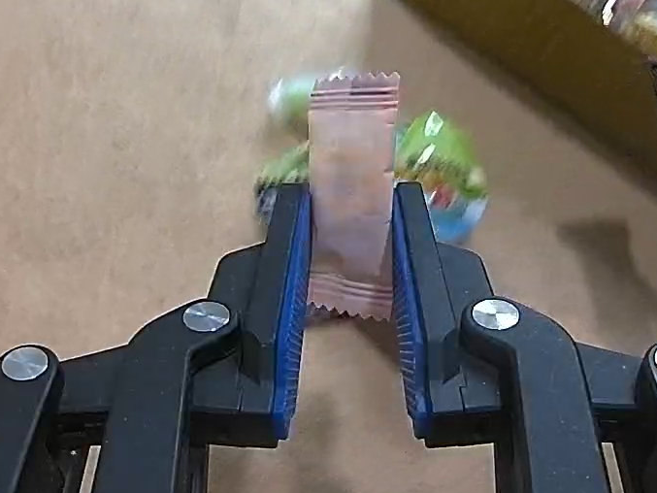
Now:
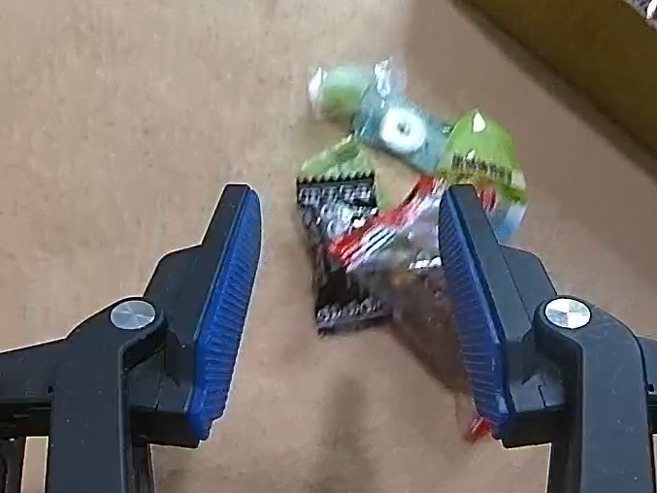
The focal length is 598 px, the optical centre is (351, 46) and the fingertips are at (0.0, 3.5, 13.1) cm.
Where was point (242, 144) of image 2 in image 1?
[206, 153]
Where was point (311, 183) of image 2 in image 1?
[269, 188]
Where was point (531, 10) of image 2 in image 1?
[485, 15]
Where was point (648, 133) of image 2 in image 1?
[612, 129]
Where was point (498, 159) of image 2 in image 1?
[453, 158]
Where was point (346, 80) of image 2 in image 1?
[305, 89]
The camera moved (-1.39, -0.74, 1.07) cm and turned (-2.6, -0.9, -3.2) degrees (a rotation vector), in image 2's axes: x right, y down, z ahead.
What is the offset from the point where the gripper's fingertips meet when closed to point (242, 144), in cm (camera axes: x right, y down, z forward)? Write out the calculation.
In image 1: (206, 153)
Lens distortion: too large to triangulate
Depth by eye ≈ 20.2 cm
Right of the camera = (x - centre x) · depth / focal length = (242 - 351) · 20.2 / 598 = -3.7 cm
Down from the camera = (y - centre y) · depth / focal length = (144 - 46) · 20.2 / 598 = 3.3 cm
From the fingertips = (right, down, depth) - fingertips = (-3.7, 3.3, 20.2) - (0.0, 3.5, 13.1) = (-3.7, -0.2, 7.1) cm
Between the fingers? no
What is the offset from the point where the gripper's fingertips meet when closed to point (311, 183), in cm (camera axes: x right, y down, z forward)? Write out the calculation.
In image 1: (269, 188)
Lens distortion: small
Corrected for the turn = (269, 188) rotated by (2.6, 0.9, 3.2) degrees = (272, 155)
Shift in x = 272 - 311 = -39 px
Pixels from centre = 272 - 351 = -79 px
Depth = (focal length · move right - pixels from centre · move ahead) / shift = (598 · (-1.39) - (-79) · 1.07) / (-39) = (-831.22 - (-84.53)) / (-39) = -746.69 / (-39) = 19.1 cm
Right of the camera = (x - centre x) · depth / focal length = (311 - 351) · 19.1 / 598 = -1.3 cm
Down from the camera = (y - centre y) · depth / focal length = (183 - 46) · 19.1 / 598 = 4.4 cm
From the fingertips = (right, down, depth) - fingertips = (-1.3, 4.4, 19.1) - (0.0, 3.5, 13.1) = (-1.3, 0.9, 6.0) cm
Between the fingers? no
